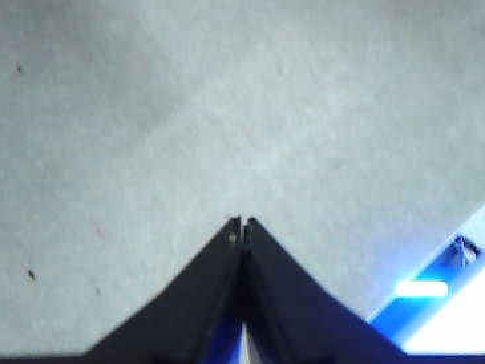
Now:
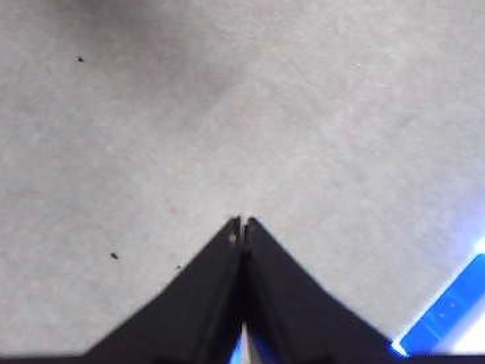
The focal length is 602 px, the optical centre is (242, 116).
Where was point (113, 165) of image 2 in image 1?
[41, 181]
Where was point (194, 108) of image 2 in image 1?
[132, 131]
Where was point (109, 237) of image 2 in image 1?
[28, 254]
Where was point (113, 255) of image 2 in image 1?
[30, 274]
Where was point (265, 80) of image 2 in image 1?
[206, 111]
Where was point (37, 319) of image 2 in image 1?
out of view
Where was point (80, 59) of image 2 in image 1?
[19, 70]
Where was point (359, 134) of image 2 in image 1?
[292, 174]
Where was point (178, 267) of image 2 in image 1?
[97, 292]
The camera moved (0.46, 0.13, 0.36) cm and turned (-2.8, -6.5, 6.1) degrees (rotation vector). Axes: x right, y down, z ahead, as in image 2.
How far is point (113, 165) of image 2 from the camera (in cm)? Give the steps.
Match in image 1: (41, 181)
Lens distortion: small
Without the rotation = (41, 181) rotated by (2.8, 6.5, -6.1) degrees = (121, 167)
Parallax in x = 121 - 113 = 8 px, too small to triangulate
Depth by eye ≈ 36.9 cm
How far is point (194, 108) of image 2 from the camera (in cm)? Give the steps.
Match in image 1: (132, 131)
Lens distortion: small
Without the rotation = (132, 131) rotated by (2.8, 6.5, -6.1) degrees = (202, 109)
Parallax in x = 202 - 194 = 8 px, too small to triangulate
Depth by eye ≈ 37.5 cm
